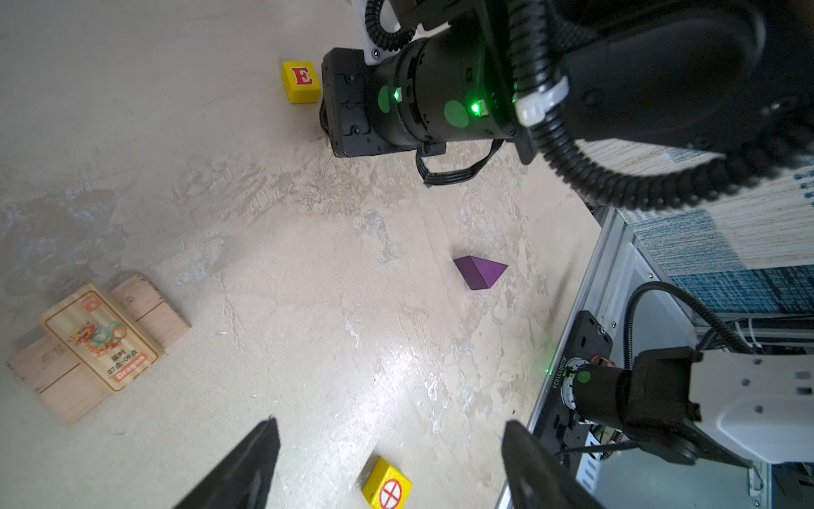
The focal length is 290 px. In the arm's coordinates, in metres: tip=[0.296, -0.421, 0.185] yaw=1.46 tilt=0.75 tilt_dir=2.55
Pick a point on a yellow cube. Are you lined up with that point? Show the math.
Yellow cube: at (301, 80)
Where the gripper would land if it went straight down: (309, 344)
Offset right in the image ≈ -0.020 m
Offset up in the image ≈ 0.229 m
Image right, in the arm's axes = (cos(yaw), sin(yaw)) = (cos(1.46), sin(1.46)) = (0.111, 0.994)
Image up, in the arm's axes = (-sin(yaw), cos(yaw)) = (-0.994, 0.111)
Move = offset right * image right + offset up * image up = -0.020 * (0.111, 0.994) + 0.229 * (-0.994, 0.111) = (-0.230, 0.006) m
New position = tip + move = (0.296, -0.421) + (-0.230, 0.006) = (0.066, -0.415) m
Length of the move = sqrt((-0.230)^2 + 0.006^2) = 0.230 m
Lined up (within 0.02 m)? 0.230 >= 0.02, so no
